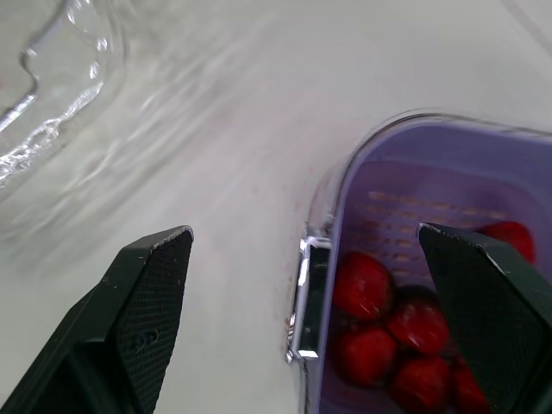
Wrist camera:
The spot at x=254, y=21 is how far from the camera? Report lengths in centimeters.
19.4 centimeters
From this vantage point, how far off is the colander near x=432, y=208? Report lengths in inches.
6.9 inches
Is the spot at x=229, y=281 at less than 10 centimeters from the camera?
No
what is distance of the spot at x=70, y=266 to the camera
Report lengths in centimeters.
17.9 centimeters
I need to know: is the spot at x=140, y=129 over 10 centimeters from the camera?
Yes
